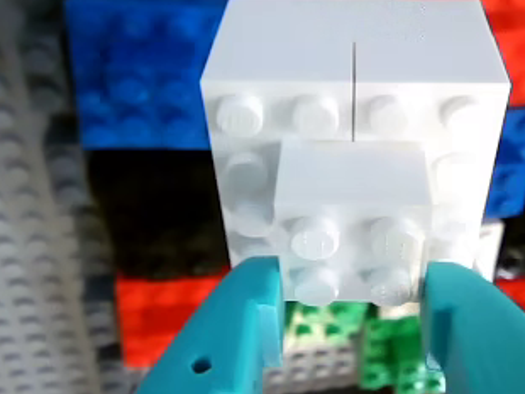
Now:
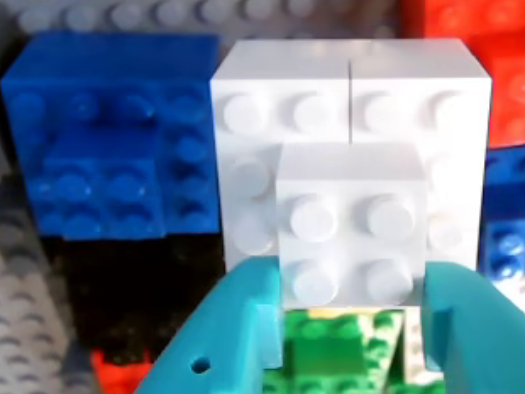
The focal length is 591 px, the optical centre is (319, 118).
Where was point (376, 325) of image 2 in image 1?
hidden
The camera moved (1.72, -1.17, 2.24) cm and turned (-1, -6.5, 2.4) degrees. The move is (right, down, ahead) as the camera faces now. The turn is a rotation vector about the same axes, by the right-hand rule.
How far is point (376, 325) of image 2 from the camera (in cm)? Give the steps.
Same point in image 1: hidden, so can't triangulate
Estimated depth ≈ 13.0 cm
